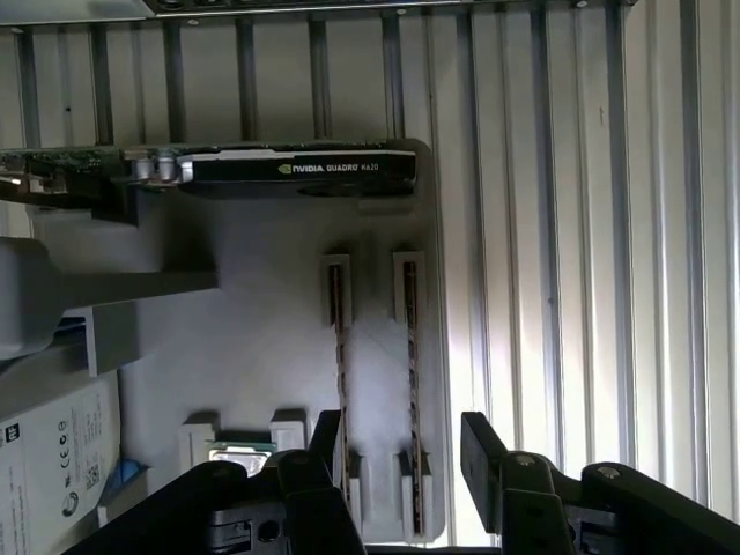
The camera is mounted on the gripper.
> In this picture, how far from the camera is pixel (x=161, y=104) in centimetres?
24.2
> Estimate the distance from the camera to the ram near (x=412, y=382). Give it in centimetres.
23.7
> From this vantage point, how far off is the grey tray near (x=266, y=302) in centimetres?
24.1
> Range to the expansion card near (x=288, y=167) in centimetres?
16.6
> please estimate depth for pixel (x=668, y=437)
Give it in centimetres.
24.9
> How far is the expansion card near (x=288, y=167) to the grey tray near (x=266, y=302) in centimetres?
9.4
> In this picture, how far from the camera is pixel (x=665, y=349) in centimetres?
24.7
> Tell me whether pixel (x=220, y=522) is closer to the camera than pixel (x=118, y=360). (yes/no)
Yes
